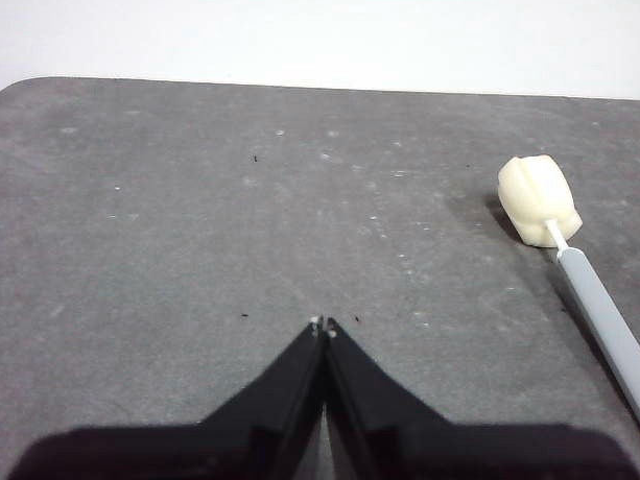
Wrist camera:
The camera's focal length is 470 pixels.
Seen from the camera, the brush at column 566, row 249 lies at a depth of 34.6 centimeters.
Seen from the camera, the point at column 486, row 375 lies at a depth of 27.6 centimeters.
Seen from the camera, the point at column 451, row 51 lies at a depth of 72.5 centimeters.
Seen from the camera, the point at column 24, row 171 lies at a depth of 45.0 centimeters.
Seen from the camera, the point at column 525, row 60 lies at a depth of 74.1 centimeters.
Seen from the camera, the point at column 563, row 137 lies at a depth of 62.9 centimeters.
